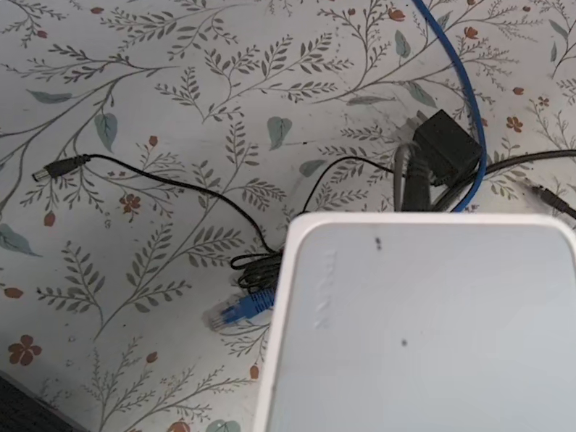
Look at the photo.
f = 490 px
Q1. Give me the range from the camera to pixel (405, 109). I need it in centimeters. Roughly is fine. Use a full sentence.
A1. From the viewpoint of this photo, pixel (405, 109) is 43 cm away.

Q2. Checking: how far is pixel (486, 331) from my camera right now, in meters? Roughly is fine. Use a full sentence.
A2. Seen from the camera, pixel (486, 331) lies at a depth of 0.09 m.

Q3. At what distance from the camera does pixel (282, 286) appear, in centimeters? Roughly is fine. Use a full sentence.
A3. In camera coordinates, pixel (282, 286) has a depth of 11 cm.

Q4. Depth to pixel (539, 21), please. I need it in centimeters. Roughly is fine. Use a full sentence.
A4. The camera sees pixel (539, 21) at a depth of 49 cm.

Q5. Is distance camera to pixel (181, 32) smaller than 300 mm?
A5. no

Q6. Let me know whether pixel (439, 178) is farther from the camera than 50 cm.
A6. no

